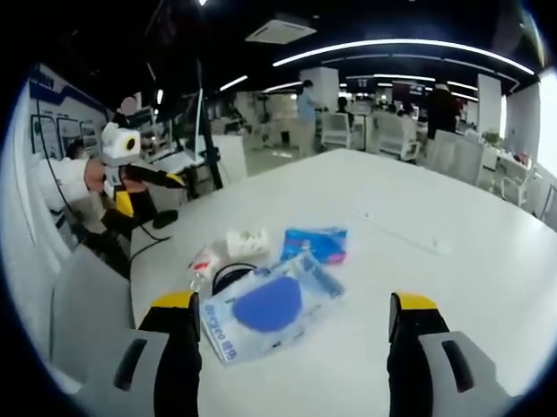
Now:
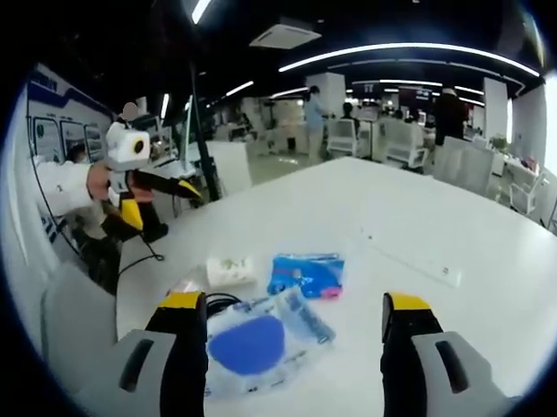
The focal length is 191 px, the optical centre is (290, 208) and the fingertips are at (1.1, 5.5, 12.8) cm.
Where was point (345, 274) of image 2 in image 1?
[348, 243]
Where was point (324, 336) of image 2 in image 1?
[335, 291]
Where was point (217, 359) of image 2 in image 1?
[240, 320]
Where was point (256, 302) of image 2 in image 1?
[274, 266]
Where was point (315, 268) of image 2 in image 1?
[321, 239]
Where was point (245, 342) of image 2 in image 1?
[266, 301]
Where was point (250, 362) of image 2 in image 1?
[272, 320]
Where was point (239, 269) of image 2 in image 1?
[256, 240]
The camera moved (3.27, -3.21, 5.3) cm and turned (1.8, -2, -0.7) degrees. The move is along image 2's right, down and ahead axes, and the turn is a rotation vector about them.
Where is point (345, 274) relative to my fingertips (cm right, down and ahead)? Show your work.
Match in image 1: (348, 243)
Lens distortion: too large to triangulate
Estimated depth ~ 33.1 cm
Right of the camera ~ 10.4 cm
Down from the camera ~ 12.2 cm
From the fingertips = (right, down, depth) - fingertips = (10.4, 12.2, 33.1) - (1.1, 5.5, 12.8) = (9.3, 6.7, 20.3) cm
If I closed now, would that point be between the fingertips? no
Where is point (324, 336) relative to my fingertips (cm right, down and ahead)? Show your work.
Match in image 1: (335, 291)
Lens distortion: too large to triangulate
Estimated depth ~ 20.5 cm
Right of the camera ~ 4.4 cm
Down from the camera ~ 16.7 cm
From the fingertips = (right, down, depth) - fingertips = (4.4, 16.7, 20.5) - (1.1, 5.5, 12.8) = (3.3, 11.2, 7.7) cm
If I closed now, would that point be between the fingertips? no
